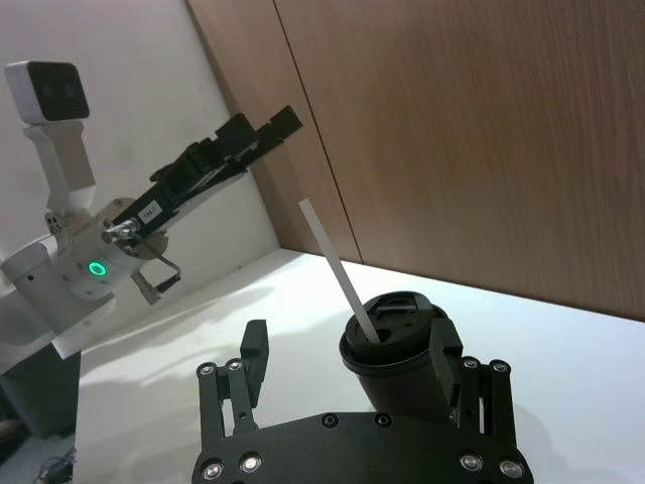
Which lies at the greater depth: the spot at (91, 398) or the spot at (613, 462)? Reply in plain English.
Answer:
That would be the spot at (91, 398).
distance camera the spot at (190, 415)
Reply in plain English.
Answer:
Approximately 47.7 cm.
What's the z-distance of the spot at (250, 173) from the camera? Reply in plain English.
Answer:
The depth is 96.4 cm.
From the camera, how far is the spot at (559, 90)? Reply in plain English.
Answer:
Around 33.4 cm.
